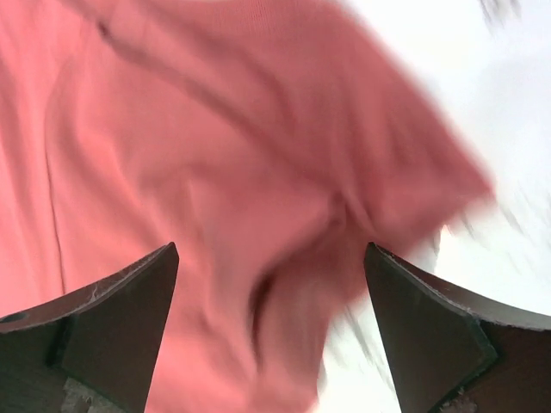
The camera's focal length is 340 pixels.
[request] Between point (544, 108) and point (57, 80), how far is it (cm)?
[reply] It comes to 24.5cm.
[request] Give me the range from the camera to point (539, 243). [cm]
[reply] That's 14.0cm.
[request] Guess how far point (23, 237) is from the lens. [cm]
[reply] About 21.9cm.
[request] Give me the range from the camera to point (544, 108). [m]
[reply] 0.133m or so.
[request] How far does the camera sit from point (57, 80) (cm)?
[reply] It's roughly 19.4cm from the lens.
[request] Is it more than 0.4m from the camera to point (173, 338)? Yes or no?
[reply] no
